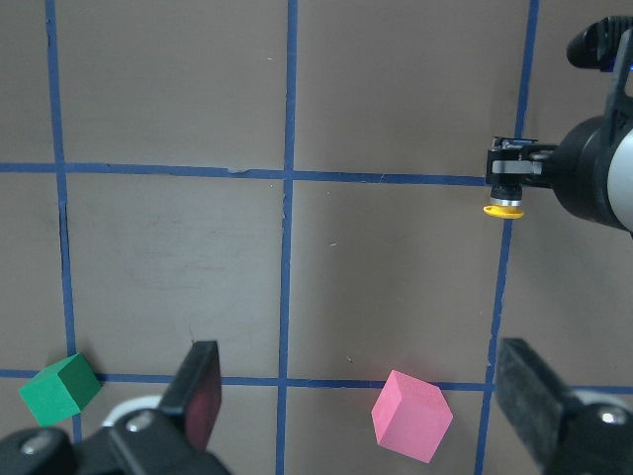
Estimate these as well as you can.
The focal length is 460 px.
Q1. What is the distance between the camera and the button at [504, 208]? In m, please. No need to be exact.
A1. ~0.43 m

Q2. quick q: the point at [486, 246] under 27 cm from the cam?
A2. no

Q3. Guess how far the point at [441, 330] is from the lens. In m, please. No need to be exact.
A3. ~0.52 m

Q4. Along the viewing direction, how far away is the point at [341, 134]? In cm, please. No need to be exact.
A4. ~48 cm

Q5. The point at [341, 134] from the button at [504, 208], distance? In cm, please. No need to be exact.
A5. ~18 cm

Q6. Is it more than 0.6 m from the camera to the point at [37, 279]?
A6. no

